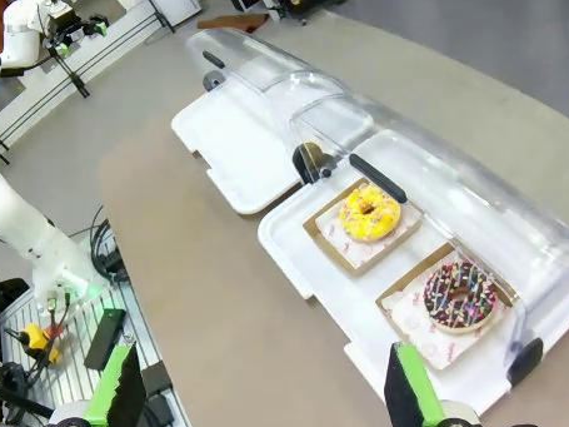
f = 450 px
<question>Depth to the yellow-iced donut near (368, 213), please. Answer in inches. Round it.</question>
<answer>27 inches</answer>
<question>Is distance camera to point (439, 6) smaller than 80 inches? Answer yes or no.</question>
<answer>no</answer>
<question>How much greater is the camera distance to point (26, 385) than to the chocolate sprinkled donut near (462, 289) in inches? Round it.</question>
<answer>15 inches</answer>
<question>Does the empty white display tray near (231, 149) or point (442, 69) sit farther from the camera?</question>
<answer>point (442, 69)</answer>
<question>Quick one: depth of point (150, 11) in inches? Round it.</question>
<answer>152 inches</answer>
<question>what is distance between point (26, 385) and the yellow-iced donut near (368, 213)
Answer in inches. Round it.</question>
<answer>35 inches</answer>
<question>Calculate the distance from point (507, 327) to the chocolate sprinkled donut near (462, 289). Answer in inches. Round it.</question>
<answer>3 inches</answer>
